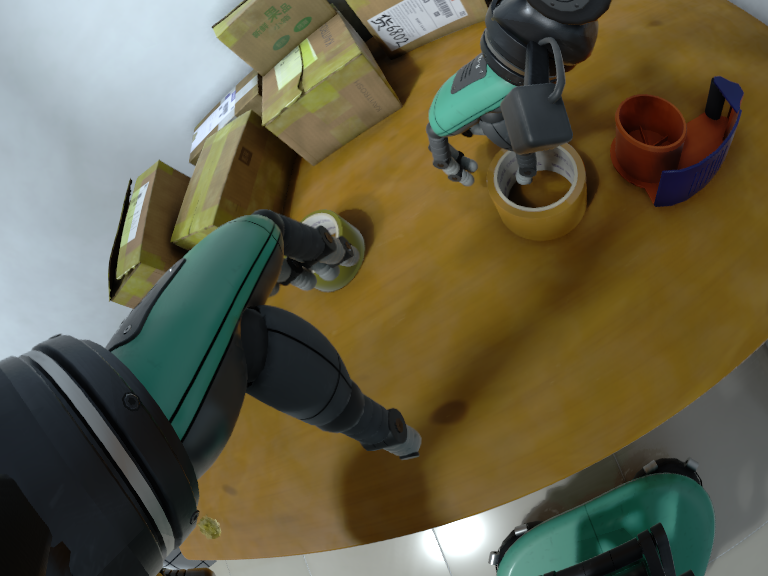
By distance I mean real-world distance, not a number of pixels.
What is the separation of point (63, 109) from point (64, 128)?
48 millimetres

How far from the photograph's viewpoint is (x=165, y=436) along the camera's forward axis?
58 millimetres

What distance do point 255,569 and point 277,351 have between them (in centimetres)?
180.5

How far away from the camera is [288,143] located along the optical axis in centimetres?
49.6

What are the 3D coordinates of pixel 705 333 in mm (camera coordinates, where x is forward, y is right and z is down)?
(220, 283, 40)

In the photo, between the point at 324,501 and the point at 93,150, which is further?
the point at 93,150

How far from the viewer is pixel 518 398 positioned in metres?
0.30

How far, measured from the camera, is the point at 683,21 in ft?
0.92

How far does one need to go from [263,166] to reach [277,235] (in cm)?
45.4

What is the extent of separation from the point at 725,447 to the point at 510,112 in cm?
113.4

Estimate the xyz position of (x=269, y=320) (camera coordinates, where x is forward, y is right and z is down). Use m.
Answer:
(0.096, -0.032, 0.009)

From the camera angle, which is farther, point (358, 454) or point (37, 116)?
point (37, 116)

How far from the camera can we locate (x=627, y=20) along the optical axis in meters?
0.33

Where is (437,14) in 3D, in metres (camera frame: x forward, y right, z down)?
(0.462, 0.089, -0.454)

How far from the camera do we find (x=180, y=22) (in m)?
0.46

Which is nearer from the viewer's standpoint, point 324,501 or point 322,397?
point 322,397

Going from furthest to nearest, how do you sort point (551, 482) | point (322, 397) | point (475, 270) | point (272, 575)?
point (272, 575) > point (475, 270) > point (551, 482) > point (322, 397)

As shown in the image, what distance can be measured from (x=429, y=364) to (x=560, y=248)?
175 mm

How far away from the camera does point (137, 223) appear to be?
47.8 cm

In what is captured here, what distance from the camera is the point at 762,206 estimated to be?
0.668 ft

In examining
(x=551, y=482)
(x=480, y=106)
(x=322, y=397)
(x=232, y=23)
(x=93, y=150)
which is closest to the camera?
(x=322, y=397)

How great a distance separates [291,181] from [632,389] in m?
0.56

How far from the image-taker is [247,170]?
1.604ft
